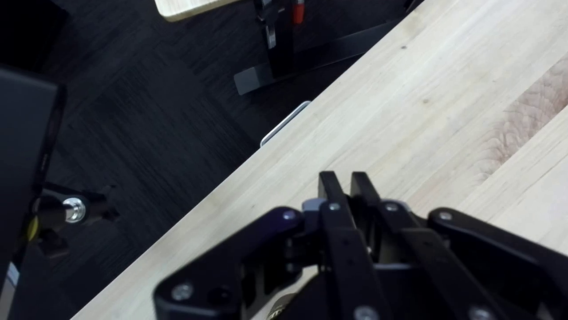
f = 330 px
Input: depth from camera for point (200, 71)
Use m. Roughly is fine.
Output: 1.3 m
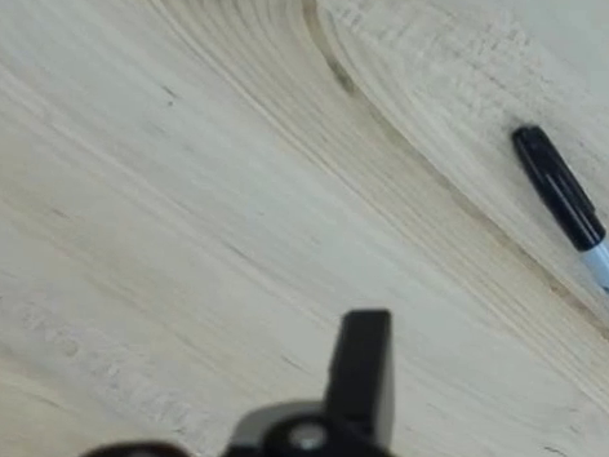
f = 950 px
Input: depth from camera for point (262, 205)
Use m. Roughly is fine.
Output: 0.3 m
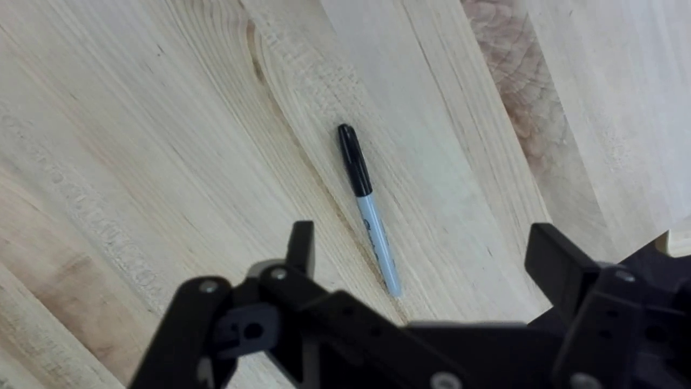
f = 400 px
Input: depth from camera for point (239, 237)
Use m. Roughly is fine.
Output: 0.3 m
